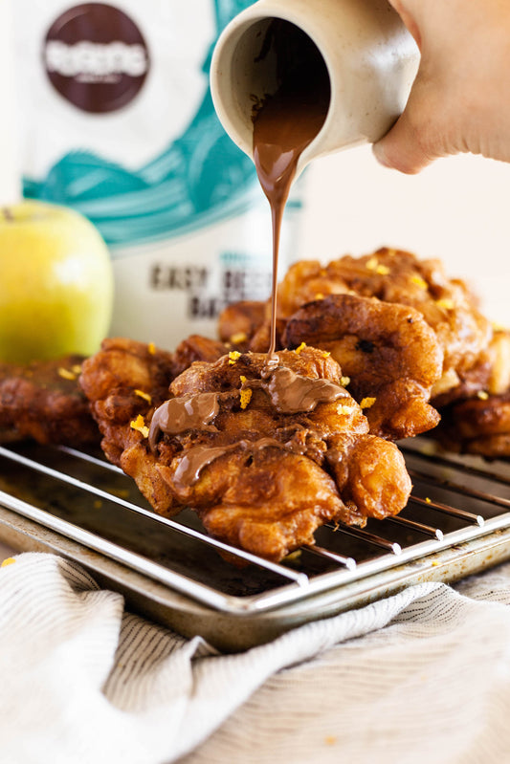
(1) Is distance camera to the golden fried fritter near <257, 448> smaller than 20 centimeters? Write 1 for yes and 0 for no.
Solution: 0
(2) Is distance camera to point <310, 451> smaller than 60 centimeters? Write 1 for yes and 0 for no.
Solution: 1
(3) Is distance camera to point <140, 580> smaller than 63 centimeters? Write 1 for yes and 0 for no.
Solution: 1
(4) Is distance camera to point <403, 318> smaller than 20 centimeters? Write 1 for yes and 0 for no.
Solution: 0
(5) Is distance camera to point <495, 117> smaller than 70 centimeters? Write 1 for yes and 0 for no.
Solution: 1
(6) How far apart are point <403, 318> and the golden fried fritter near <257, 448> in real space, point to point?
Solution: about 10.6 centimeters
